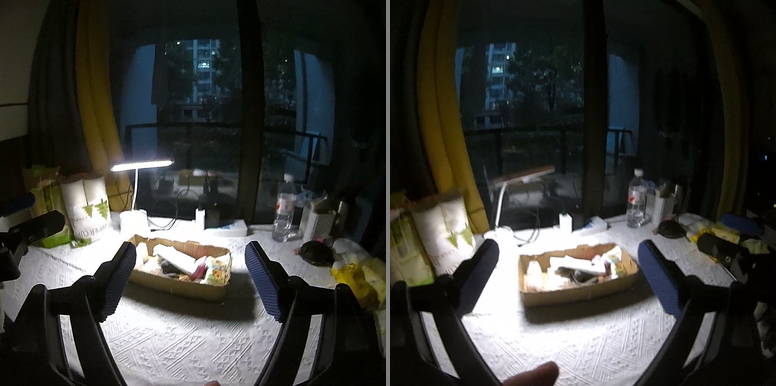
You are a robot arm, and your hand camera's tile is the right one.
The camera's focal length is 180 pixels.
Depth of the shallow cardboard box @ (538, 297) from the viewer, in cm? 31.0 cm.
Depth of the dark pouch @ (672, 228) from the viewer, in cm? 59.4 cm.
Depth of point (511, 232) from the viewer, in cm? 49.3 cm.
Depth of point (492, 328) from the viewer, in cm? 25.1 cm.
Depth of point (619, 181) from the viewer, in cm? 82.4 cm.
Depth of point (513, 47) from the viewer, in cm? 47.9 cm.
